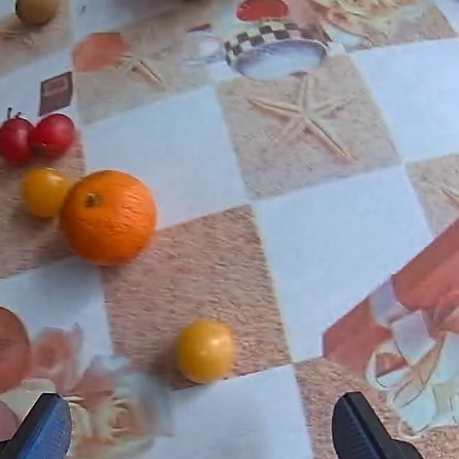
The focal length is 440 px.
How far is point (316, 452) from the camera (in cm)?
14.3
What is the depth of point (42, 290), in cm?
17.8
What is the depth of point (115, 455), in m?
0.157
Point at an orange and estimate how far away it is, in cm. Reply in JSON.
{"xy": [110, 210], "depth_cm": 14.7}
